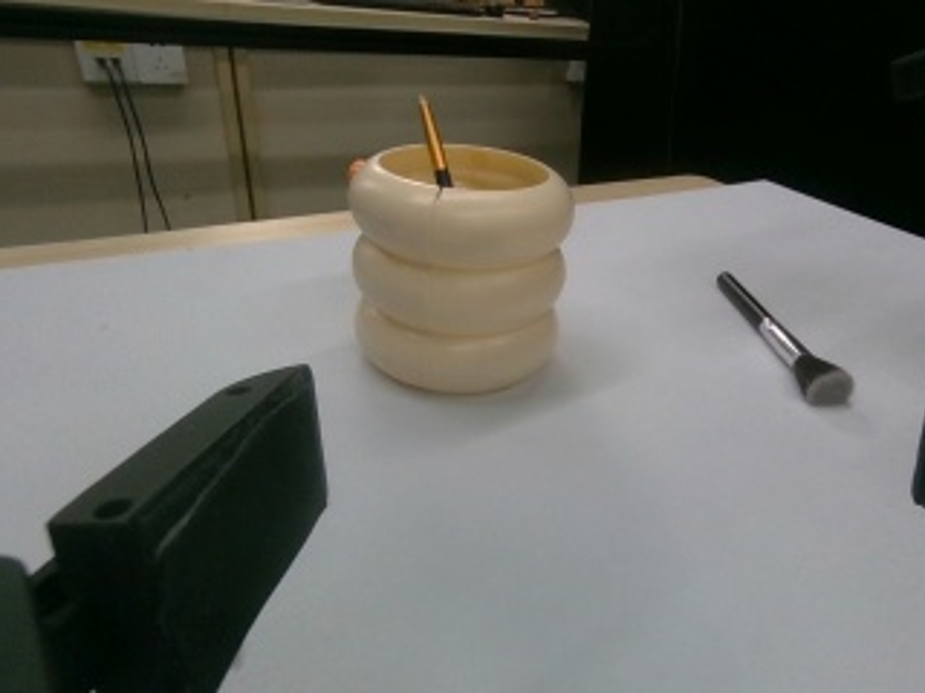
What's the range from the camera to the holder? 26.4 centimeters
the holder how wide 9.5 centimeters
